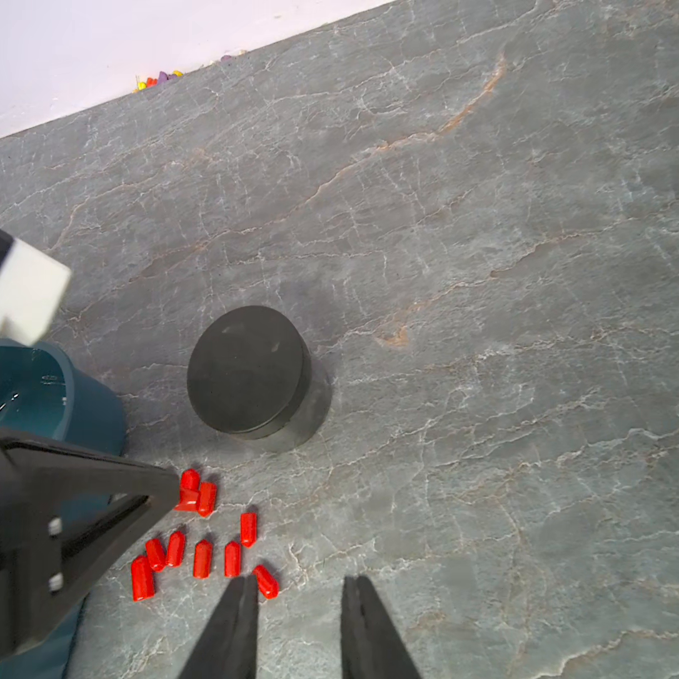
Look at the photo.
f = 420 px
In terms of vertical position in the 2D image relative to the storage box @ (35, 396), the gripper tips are further down.
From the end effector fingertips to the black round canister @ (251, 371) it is 0.14 m.
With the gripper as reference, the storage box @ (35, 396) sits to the left.
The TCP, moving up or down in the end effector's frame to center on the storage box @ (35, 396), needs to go 0.08 m down.
